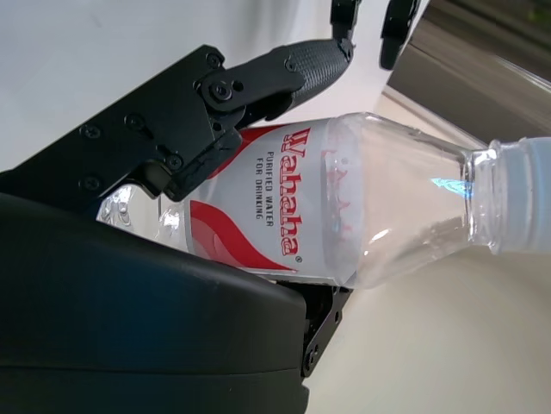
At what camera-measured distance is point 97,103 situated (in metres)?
0.24

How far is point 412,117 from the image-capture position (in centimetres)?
107.2

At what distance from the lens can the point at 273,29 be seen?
0.35m

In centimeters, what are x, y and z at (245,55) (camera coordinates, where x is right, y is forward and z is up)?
(-3.7, 34.3, 15.4)

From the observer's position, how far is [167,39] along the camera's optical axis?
25.2 cm

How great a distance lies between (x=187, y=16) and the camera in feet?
0.83

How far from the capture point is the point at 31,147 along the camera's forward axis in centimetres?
22.1

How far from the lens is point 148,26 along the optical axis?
0.23m

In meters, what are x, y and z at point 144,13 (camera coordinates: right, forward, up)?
(-0.092, 0.224, 0.130)

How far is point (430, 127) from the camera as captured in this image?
1.07 metres

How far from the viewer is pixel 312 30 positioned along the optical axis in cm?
41.3
